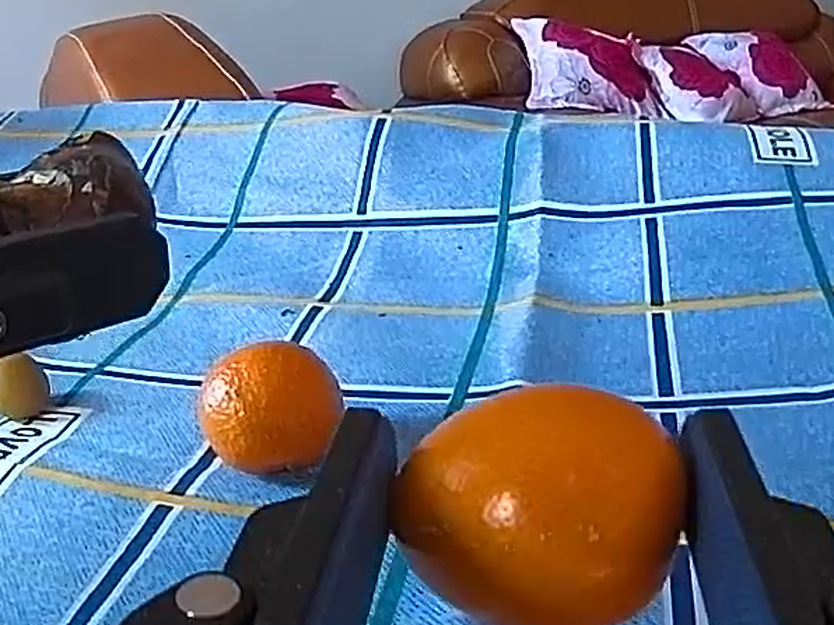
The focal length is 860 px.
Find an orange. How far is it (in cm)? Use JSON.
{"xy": [539, 513], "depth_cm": 10.0}
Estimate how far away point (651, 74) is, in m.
2.69
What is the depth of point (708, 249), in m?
0.41
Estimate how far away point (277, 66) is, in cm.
272.0
